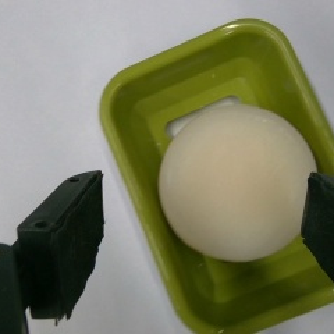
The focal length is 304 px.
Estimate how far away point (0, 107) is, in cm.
18.3
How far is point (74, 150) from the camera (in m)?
0.176
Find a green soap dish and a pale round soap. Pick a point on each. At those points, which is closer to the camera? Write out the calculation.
Green soap dish: pixel (130, 105), depth ≈ 15.1 cm
Pale round soap: pixel (234, 183), depth ≈ 12.4 cm
Compare the depths: 12.4 < 15.1
Answer: pale round soap
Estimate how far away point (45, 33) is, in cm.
18.3
